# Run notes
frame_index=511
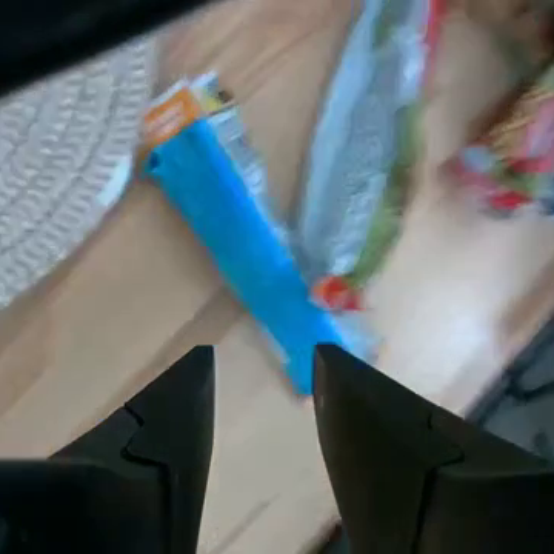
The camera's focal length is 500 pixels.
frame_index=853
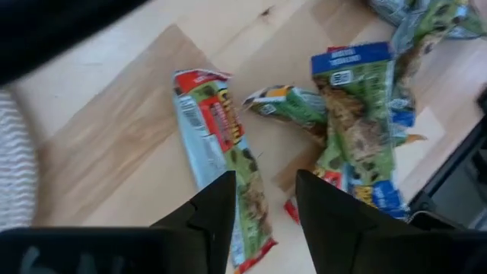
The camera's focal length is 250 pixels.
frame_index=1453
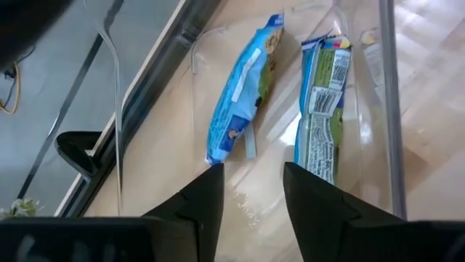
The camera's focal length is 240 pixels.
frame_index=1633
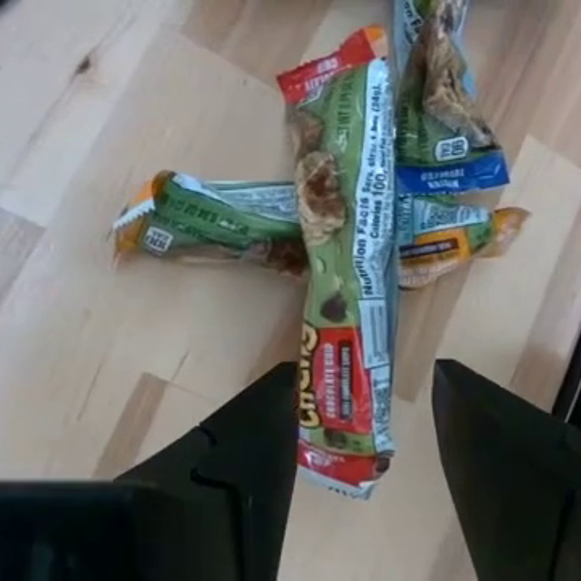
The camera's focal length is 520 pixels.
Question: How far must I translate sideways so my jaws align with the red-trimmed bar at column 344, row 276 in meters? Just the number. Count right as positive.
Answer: -0.005

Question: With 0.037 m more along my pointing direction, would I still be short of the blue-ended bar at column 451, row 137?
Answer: Yes

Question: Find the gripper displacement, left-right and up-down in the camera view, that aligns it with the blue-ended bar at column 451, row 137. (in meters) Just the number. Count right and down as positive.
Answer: +0.031, -0.046

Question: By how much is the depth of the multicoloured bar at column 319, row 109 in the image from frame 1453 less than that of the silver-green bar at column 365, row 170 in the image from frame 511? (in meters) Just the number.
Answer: 0.024

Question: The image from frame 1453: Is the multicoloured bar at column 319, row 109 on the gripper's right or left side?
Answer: right

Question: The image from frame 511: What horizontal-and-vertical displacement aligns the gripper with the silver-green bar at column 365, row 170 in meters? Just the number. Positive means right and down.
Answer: +0.042, -0.032

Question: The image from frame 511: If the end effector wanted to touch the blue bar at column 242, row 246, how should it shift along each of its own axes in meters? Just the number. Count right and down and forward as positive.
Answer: -0.003, -0.007, +0.074

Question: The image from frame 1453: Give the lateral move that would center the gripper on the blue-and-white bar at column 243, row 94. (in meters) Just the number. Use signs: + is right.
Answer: -0.003

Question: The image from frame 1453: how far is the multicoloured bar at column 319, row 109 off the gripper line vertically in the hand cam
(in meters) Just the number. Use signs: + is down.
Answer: -0.017

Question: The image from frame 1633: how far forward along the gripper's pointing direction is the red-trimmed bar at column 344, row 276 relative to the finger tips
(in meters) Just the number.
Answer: 0.035

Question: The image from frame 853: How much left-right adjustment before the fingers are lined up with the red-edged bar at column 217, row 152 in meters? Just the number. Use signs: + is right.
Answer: -0.026

